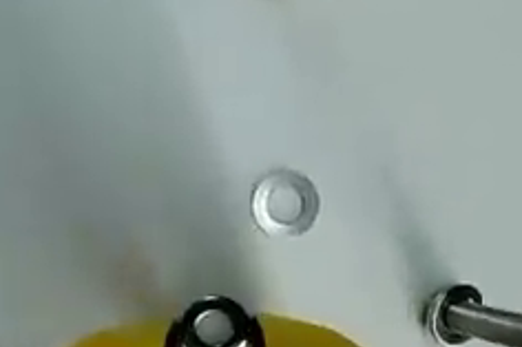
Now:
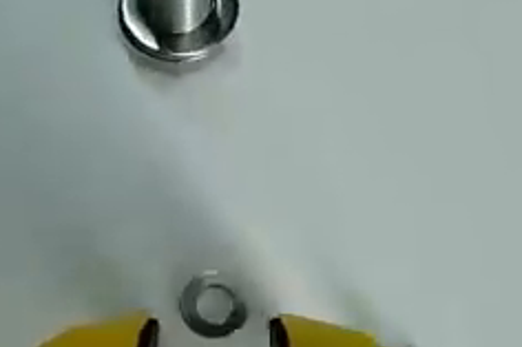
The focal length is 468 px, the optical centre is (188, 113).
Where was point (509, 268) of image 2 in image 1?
out of view
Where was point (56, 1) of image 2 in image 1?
out of view
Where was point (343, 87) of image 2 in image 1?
[429, 30]
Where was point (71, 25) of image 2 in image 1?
out of view
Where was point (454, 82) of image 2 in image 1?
out of view
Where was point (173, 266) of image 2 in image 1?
[251, 164]
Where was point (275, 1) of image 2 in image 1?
out of view
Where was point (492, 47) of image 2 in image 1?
out of view
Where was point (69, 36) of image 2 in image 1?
out of view
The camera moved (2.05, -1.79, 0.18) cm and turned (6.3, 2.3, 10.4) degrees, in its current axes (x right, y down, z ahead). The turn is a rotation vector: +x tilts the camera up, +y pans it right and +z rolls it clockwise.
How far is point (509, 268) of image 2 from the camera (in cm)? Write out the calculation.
Match in image 1: out of view, so can't triangulate
Estimated depth ≈ 12.5 cm
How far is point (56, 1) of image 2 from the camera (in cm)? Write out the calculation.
Match in image 1: out of view, so can't triangulate
Estimated depth ≈ 16.0 cm
